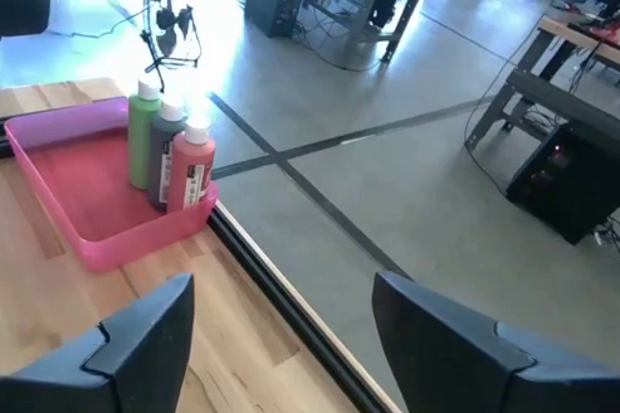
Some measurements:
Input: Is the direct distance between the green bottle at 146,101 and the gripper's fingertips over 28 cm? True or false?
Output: true
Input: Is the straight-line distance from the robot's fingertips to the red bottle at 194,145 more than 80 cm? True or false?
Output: false
